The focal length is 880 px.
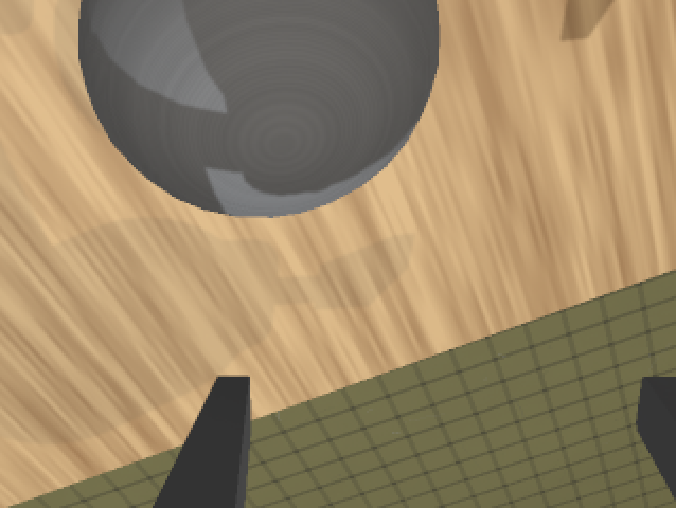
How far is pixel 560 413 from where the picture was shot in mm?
360

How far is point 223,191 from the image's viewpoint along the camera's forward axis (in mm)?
164

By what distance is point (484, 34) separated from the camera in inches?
9.21

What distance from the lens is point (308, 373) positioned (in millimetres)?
315

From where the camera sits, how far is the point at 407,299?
0.299m

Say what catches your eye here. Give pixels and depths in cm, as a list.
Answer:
- ball [259, 34]: 14.5 cm

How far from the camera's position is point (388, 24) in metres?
0.154

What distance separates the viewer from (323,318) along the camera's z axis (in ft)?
0.977
